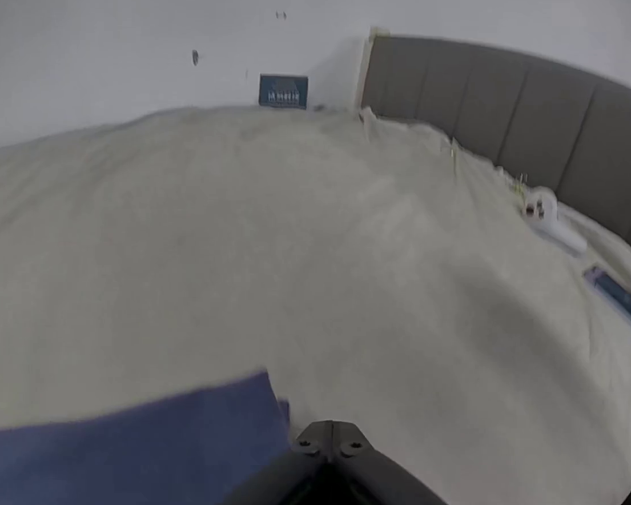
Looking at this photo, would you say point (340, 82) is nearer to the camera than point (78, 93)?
nope
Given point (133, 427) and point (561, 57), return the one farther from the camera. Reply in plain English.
Comparing point (561, 57) and point (133, 427), the more distant object is point (561, 57).
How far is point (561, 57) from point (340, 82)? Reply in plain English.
Going straight from point (561, 57) to point (340, 82) covers 129.2 centimeters.
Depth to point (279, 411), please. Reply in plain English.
In camera coordinates, point (279, 411) has a depth of 17.6 centimeters.
